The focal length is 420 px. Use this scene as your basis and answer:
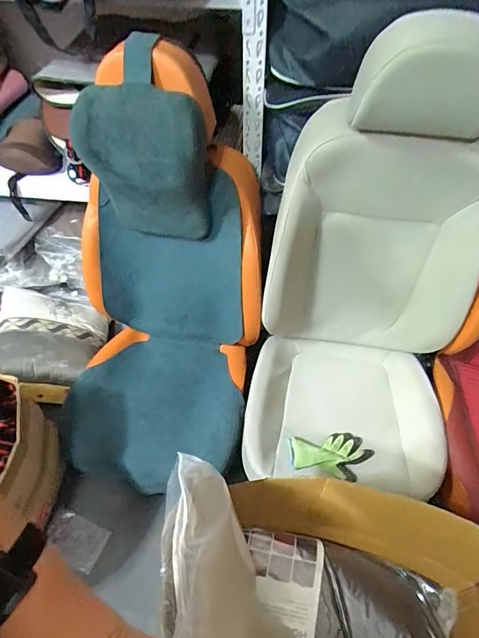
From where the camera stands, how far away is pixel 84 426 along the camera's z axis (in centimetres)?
127.1

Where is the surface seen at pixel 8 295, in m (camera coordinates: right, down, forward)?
(-0.852, -0.085, 1.554)

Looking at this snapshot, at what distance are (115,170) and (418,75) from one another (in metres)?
0.63

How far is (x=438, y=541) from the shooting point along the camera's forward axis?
74.4cm

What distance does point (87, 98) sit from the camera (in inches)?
32.16

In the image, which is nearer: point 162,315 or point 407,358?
point 407,358

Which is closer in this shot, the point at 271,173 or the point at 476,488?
the point at 476,488

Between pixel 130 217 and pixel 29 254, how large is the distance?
0.57m

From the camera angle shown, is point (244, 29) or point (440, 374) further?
point (440, 374)

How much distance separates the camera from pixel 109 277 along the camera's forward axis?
1.30 m

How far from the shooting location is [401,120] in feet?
2.52

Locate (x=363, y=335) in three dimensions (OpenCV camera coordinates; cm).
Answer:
(35.7, 5.0, 119.1)

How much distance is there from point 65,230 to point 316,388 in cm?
97.0

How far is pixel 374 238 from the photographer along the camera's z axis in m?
1.00

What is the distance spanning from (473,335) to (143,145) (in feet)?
2.86

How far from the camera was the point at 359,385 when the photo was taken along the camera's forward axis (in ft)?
3.98

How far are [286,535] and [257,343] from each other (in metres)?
0.55

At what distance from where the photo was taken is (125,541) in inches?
45.08

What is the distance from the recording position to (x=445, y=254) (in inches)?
38.93

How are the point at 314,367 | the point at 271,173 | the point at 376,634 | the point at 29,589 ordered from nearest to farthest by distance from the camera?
1. the point at 29,589
2. the point at 376,634
3. the point at 271,173
4. the point at 314,367

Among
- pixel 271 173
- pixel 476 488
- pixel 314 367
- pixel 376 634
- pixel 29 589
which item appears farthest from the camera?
pixel 314 367

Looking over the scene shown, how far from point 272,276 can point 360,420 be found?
49.3 cm

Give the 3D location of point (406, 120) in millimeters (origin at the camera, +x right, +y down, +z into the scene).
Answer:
(303, -358, 768)
